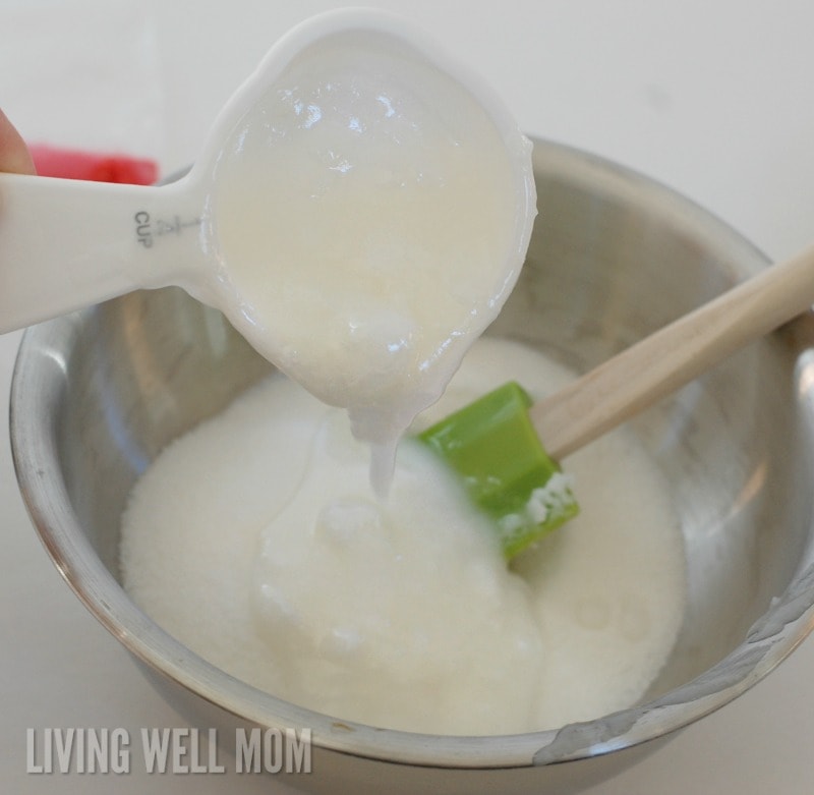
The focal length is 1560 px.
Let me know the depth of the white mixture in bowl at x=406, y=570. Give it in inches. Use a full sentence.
The distance from the camera to the white mixture in bowl at x=406, y=570 is 14.5 in.
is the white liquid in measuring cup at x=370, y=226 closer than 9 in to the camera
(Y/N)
N
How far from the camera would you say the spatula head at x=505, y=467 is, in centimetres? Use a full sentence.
From the lens, the spatula head at x=505, y=467 is about 39.3 cm away.
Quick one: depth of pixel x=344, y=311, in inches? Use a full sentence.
Looking through the camera, pixel x=344, y=311 is about 12.5 in away.
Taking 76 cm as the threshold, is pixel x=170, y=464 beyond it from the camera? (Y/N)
N
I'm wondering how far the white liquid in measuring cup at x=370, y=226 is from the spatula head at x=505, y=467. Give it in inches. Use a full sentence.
Going straight from the spatula head at x=505, y=467 to the white liquid in measuring cup at x=370, y=226 covers 3.7 in.
